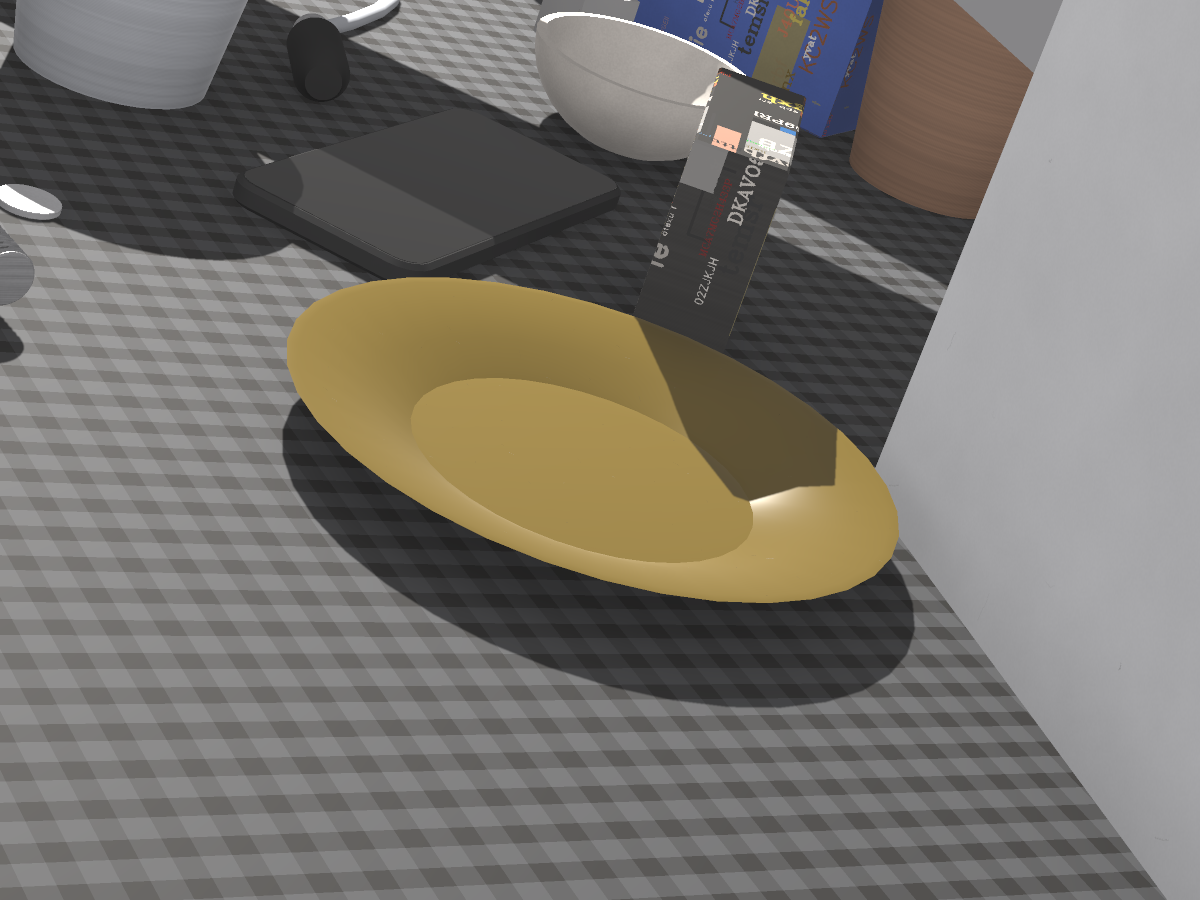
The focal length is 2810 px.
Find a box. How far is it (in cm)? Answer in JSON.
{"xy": [722, 209], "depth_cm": 79.8}
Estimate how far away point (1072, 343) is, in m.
0.71
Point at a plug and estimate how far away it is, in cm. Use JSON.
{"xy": [317, 58], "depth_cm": 92.6}
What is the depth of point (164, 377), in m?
0.72
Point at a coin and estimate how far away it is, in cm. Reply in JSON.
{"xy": [29, 202], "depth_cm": 78.6}
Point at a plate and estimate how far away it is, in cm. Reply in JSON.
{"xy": [592, 440], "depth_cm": 75.8}
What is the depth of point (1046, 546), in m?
0.71
